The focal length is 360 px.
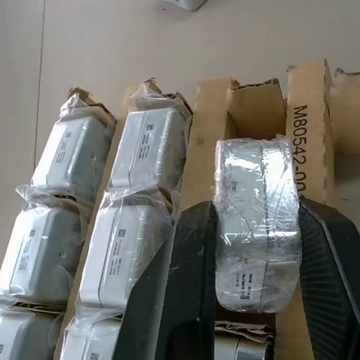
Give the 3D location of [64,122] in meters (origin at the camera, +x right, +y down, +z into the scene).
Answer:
(-0.057, -0.029, 0.187)

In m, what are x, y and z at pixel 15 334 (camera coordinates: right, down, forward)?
(-0.060, 0.057, 0.138)

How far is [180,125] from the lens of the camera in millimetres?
161

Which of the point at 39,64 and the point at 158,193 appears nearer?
the point at 158,193

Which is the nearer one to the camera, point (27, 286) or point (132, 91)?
point (27, 286)

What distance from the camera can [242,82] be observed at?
202mm

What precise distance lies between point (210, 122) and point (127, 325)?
11.3 centimetres

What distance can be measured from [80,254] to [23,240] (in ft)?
0.077

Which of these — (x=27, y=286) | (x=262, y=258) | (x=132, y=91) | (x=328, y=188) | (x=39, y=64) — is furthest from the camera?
(x=39, y=64)

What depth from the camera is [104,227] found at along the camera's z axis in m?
0.142

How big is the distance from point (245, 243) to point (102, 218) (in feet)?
0.233

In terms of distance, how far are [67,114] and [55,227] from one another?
0.060m

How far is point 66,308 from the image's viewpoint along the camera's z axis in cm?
15.1

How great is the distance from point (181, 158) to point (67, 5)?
0.220m

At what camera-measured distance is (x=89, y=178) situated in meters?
0.171

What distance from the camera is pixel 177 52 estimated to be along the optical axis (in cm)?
23.3

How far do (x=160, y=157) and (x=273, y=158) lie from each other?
51mm

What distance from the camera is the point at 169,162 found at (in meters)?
0.150

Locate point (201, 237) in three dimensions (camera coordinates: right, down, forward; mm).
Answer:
(5, 13, 80)

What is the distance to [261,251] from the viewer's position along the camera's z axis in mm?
91

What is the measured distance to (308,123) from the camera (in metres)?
0.138

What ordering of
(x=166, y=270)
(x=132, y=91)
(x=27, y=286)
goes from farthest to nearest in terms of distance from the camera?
(x=132, y=91), (x=27, y=286), (x=166, y=270)

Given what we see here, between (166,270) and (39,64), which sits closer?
(166,270)
